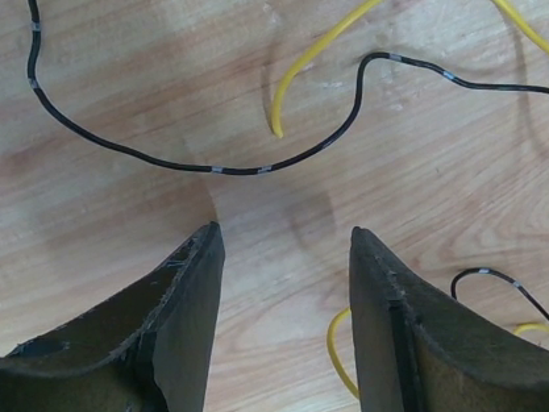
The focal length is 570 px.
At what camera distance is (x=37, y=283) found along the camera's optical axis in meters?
0.15

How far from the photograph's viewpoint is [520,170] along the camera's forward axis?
0.16 m

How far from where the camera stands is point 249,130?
138mm

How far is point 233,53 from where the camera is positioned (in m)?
0.13

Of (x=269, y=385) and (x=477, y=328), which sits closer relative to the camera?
(x=477, y=328)

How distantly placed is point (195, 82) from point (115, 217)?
42 mm

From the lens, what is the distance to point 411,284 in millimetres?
104

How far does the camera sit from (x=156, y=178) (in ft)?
0.46

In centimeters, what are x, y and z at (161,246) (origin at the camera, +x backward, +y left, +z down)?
(-15.3, 3.0, 1.1)

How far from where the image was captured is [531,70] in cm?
14.4

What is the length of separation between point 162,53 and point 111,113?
0.02 meters

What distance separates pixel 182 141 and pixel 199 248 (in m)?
0.03

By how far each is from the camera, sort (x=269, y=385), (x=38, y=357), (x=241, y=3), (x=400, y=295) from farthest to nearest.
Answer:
(x=269, y=385)
(x=241, y=3)
(x=400, y=295)
(x=38, y=357)

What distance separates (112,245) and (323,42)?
76mm

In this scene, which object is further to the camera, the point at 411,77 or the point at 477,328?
the point at 411,77

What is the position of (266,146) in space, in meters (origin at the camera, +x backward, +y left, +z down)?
(-0.141, 0.002, -0.015)

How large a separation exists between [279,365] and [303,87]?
0.323 ft

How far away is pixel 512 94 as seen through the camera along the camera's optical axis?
147 millimetres

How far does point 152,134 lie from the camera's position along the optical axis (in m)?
0.13

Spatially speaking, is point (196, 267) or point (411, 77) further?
point (411, 77)

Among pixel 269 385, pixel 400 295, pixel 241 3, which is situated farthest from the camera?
pixel 269 385

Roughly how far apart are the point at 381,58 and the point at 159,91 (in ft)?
0.17

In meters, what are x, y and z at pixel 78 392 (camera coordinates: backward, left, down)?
(-0.046, 0.015, 0.015)
